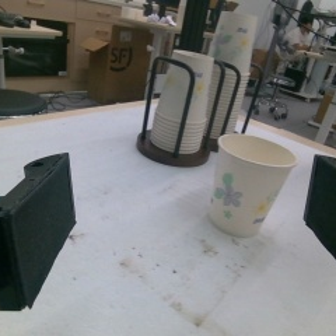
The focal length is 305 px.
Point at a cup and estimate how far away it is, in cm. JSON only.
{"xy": [247, 184], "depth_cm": 25.8}
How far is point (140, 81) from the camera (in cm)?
286.4
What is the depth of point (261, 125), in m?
0.664
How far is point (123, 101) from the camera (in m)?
2.865
